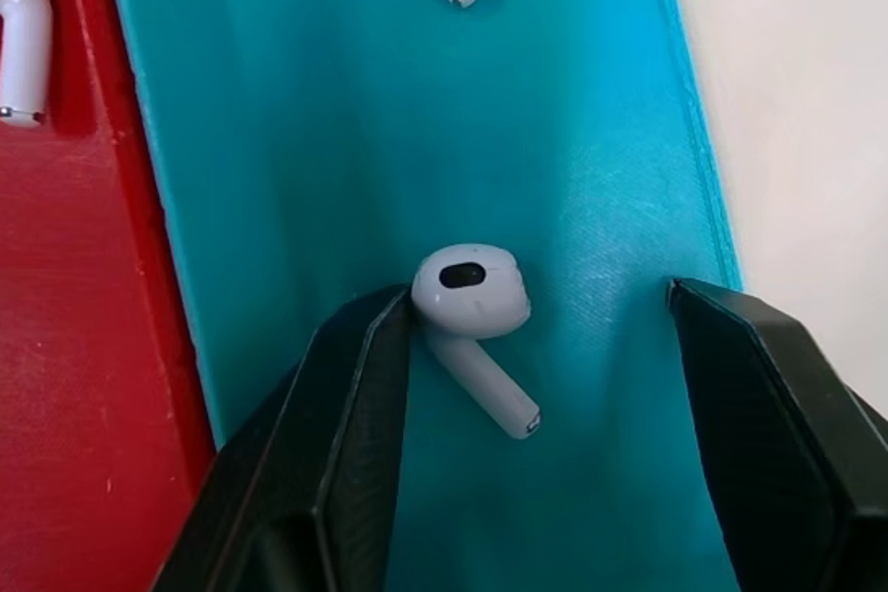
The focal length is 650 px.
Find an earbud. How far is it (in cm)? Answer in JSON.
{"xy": [474, 308], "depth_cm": 9.1}
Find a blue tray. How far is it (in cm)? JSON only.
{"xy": [287, 156], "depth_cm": 9.8}
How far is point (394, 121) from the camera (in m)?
0.102
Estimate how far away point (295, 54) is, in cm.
9.9
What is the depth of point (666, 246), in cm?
10.8
